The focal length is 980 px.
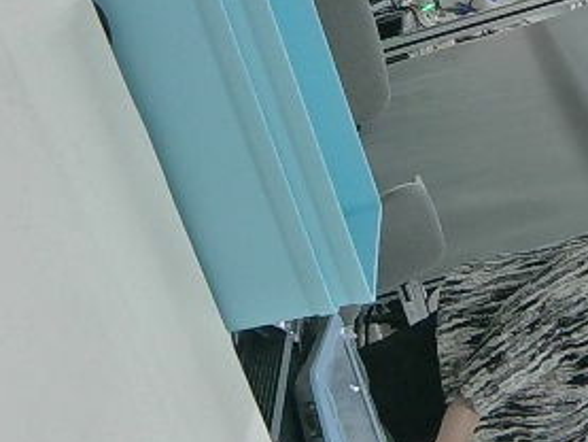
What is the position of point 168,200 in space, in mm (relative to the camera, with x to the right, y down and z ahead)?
(-94, -16, 773)

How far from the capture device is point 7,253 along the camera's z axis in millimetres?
535

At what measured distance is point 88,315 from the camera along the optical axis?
0.605 m

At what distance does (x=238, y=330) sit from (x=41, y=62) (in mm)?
300

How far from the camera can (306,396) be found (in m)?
0.999

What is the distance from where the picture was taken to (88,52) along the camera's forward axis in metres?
0.700

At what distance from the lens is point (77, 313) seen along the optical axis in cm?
59.4

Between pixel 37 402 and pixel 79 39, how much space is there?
10.73 inches

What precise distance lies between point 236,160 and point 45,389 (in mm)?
288

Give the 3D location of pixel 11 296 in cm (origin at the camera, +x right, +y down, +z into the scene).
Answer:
(-14.1, 3.7, 52.9)

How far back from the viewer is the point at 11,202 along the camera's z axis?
1.812ft

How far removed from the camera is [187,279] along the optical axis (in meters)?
0.771

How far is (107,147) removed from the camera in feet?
2.264

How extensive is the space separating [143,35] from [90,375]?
11.22 inches

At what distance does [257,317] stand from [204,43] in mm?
227

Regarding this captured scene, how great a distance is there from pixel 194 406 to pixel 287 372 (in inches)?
11.58

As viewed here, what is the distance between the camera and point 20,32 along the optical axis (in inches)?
23.98

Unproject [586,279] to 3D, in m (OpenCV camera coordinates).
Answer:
(0.497, 0.102, 1.646)
